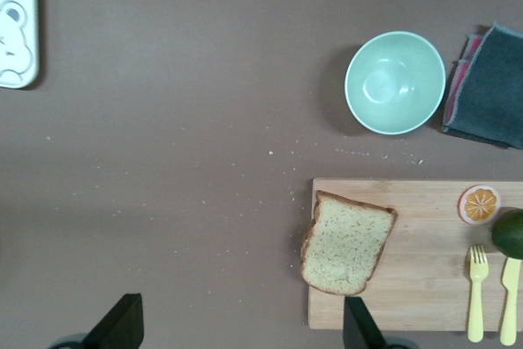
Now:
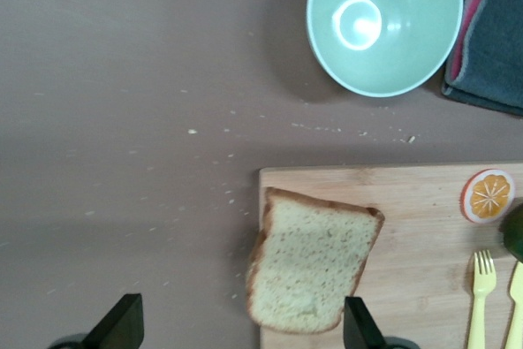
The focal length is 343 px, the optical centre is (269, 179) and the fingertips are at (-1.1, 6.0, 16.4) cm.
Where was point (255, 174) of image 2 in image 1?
[310, 182]
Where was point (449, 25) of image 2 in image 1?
[437, 90]
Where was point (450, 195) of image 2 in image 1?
[449, 202]
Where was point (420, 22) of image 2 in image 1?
[420, 87]
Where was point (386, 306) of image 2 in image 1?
[401, 282]
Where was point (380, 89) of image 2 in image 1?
[392, 129]
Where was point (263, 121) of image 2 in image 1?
[316, 147]
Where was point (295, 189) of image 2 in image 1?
[336, 192]
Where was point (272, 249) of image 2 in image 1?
[319, 231]
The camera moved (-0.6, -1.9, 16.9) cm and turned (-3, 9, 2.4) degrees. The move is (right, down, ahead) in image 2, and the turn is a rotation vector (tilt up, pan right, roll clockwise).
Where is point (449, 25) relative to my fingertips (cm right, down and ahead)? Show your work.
Match in image 1: (437, 90)
Lens distortion: small
With the camera's turn undone = (437, 90) rotated by (3, -9, -2.4) degrees = (372, 71)
Disparity in x = 372 - 449 = -77 px
Pixels from centre = 372 - 269 = 103 px
Depth = (focal length * move right - pixels from centre * move ahead) / disparity = (343 * (-0.6) - 103 * 16.9) / (-77) = (-205.8 - 1740.7) / (-77) = -1946.5 / (-77) = 25.3 cm
Right of the camera ≈ 13.5 cm
Down from the camera ≈ -11.6 cm
Offset = (right, down, depth) - fingertips = (13.5, -11.6, 25.3) - (-1.1, 6.0, 16.4) = (14.6, -17.6, 8.9) cm
Between the fingers? no
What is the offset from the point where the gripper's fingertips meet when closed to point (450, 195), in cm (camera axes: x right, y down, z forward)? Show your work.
Match in image 1: (449, 202)
Lens distortion: small
With the camera's turn undone = (449, 202) rotated by (3, -9, -2.4) degrees = (385, 177)
Disparity in x = 385 - 450 = -65 px
Pixels from centre = 385 - 269 = 116 px
Depth = (focal length * move right - pixels from centre * move ahead) / disparity = (343 * (-0.6) - 116 * 16.9) / (-65) = (-205.8 - 1960.4) / (-65) = -2166.2 / (-65) = 33.3 cm
Right of the camera ≈ 17.8 cm
Down from the camera ≈ 1.5 cm
Offset = (right, down, depth) - fingertips = (17.8, 1.5, 33.3) - (-1.1, 6.0, 16.4) = (18.9, -4.5, 16.9) cm
Between the fingers? no
